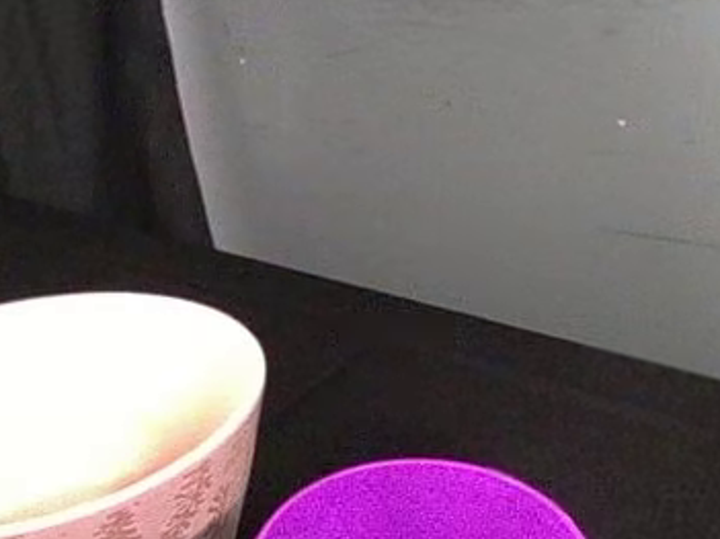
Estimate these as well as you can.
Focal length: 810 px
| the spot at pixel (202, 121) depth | 94.2 centimeters |
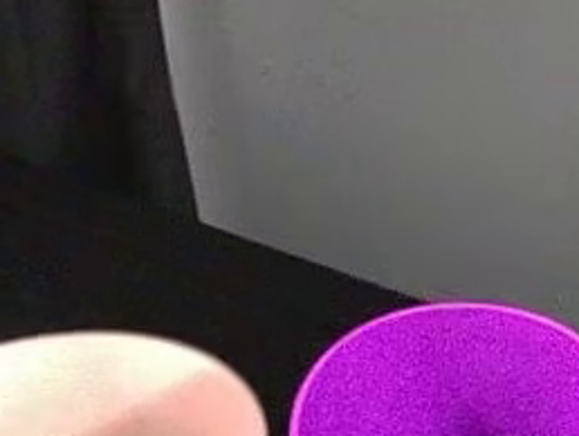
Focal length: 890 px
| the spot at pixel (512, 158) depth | 75.1 centimeters |
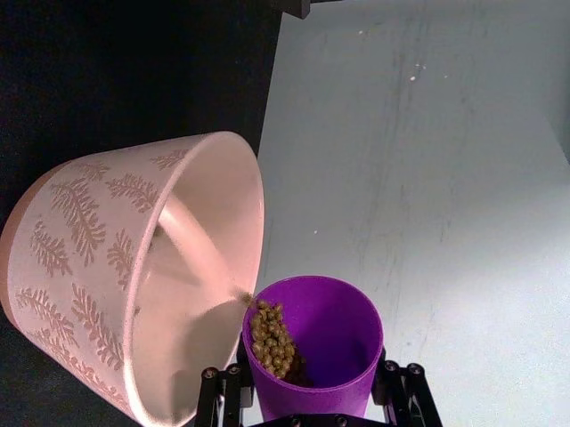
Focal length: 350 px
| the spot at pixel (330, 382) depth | 16.4 centimeters |
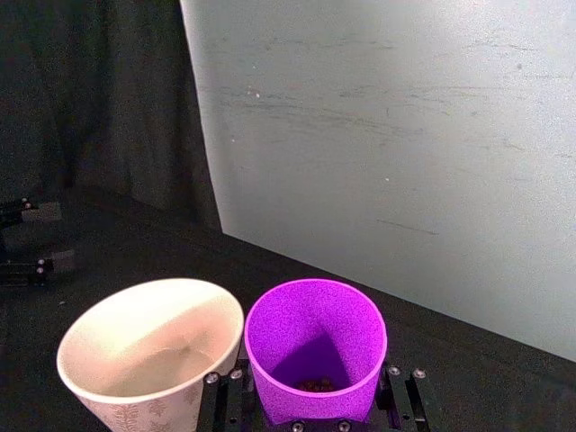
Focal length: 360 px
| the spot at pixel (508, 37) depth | 51.7 centimeters |
